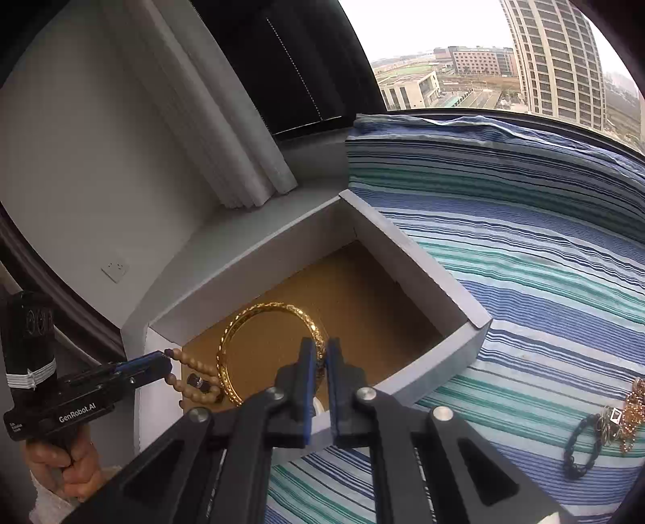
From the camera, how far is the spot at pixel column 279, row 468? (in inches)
9.9in
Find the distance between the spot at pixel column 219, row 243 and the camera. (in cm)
71.8cm
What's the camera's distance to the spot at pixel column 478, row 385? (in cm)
22.6cm
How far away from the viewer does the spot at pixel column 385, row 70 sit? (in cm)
45.1cm
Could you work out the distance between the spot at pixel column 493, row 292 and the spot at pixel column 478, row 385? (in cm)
13.4cm
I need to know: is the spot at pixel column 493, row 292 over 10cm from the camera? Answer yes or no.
Yes
